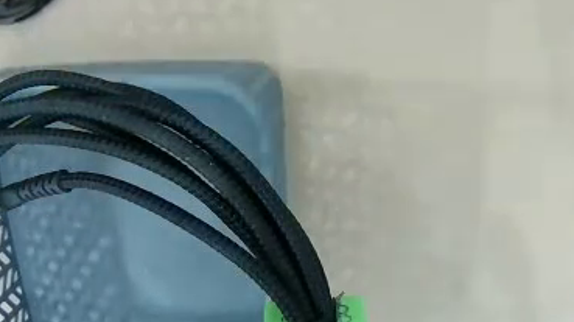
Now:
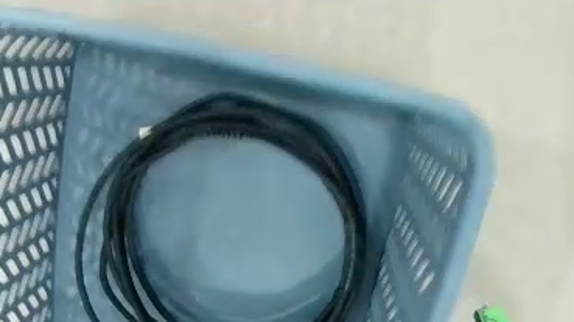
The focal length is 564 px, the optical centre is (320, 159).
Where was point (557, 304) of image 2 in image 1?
[471, 228]
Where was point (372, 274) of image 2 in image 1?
hidden
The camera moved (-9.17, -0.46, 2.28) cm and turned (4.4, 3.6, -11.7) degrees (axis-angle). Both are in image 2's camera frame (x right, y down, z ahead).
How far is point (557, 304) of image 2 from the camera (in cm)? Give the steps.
In image 1: (471, 228)
Lens distortion: too large to triangulate
Depth ≈ 33.8 cm
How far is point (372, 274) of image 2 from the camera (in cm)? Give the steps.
In image 1: hidden, so can't triangulate
Depth ≈ 32.9 cm
